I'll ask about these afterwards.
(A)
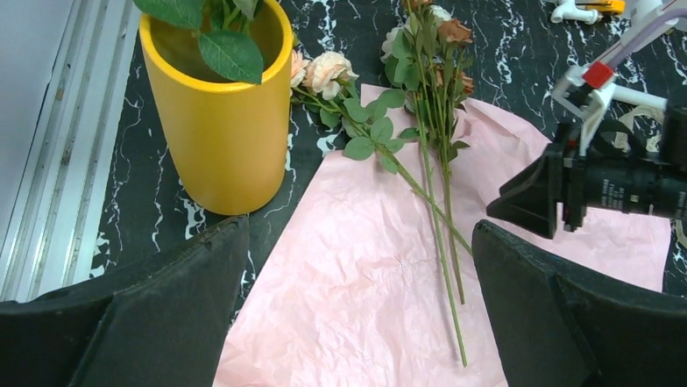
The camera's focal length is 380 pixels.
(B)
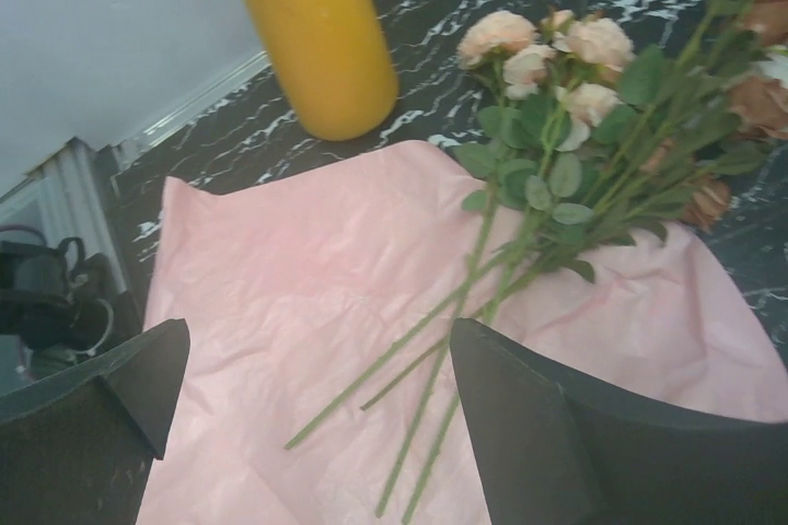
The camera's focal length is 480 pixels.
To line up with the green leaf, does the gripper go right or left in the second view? Right
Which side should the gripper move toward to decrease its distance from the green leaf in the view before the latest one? Left
